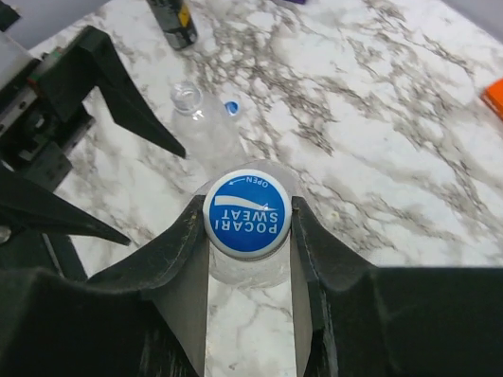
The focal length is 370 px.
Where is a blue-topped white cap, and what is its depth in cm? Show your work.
Pixel: (247, 204)
Edges: (242, 169), (252, 259)
Size in pixels = √((252 - 242)² + (259 - 169)²) = 91 px
True size ≈ 2.9 cm
Distance from the camera = focal length · true size / size in pixels = 370 · 2.9 / 91 = 11.8 cm
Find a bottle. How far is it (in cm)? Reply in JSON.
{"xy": [203, 125], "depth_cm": 39.3}
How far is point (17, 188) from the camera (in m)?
0.235
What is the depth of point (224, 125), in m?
0.412
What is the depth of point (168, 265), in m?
0.084
